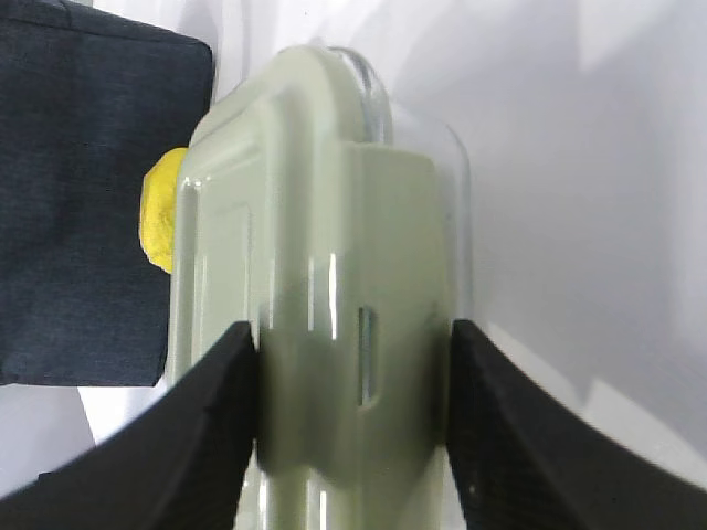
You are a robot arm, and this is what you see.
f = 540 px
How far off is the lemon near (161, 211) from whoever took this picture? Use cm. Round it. About 28 centimetres.
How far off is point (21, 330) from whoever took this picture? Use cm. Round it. About 32 centimetres.
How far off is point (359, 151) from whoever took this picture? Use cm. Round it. About 10 centimetres.
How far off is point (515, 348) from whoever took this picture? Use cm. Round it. About 15 centimetres.
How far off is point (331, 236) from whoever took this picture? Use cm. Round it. About 10 centimetres.
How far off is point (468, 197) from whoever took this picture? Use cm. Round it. About 16 centimetres.
